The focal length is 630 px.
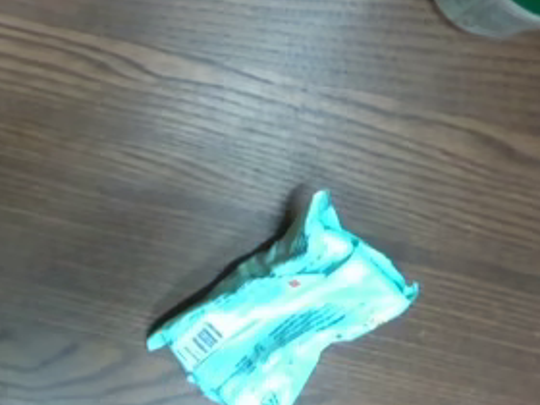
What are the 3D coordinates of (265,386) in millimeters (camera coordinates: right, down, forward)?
(-4, 94, 326)

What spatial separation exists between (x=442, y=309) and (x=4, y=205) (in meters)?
0.245

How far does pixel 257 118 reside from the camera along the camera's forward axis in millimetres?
332

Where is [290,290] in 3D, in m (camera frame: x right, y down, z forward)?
(0.009, 0.044, 0.320)

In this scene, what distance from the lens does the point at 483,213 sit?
1.184 feet

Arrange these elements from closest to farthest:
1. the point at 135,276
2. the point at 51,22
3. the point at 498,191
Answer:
1. the point at 51,22
2. the point at 135,276
3. the point at 498,191

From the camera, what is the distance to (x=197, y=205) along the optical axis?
0.333 metres

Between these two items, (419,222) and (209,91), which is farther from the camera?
(419,222)

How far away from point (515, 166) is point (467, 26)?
81 millimetres

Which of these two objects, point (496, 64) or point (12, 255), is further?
point (496, 64)

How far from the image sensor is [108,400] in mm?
340

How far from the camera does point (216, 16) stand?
32.0 centimetres

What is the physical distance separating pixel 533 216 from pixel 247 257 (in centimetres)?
15.6

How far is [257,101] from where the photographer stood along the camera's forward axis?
0.330 meters

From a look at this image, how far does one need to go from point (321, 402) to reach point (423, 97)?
175 mm

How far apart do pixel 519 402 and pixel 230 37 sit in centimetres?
26.0

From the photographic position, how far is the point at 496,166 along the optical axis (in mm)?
359

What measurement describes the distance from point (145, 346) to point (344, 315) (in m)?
0.107

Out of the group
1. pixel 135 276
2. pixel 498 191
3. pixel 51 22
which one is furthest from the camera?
pixel 498 191

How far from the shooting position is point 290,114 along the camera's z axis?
1.097ft

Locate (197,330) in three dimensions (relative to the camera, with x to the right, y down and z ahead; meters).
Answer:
(-0.038, 0.066, 0.323)

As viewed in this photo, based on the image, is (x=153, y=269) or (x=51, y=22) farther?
(x=153, y=269)

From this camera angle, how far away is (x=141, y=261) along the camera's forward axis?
332 mm
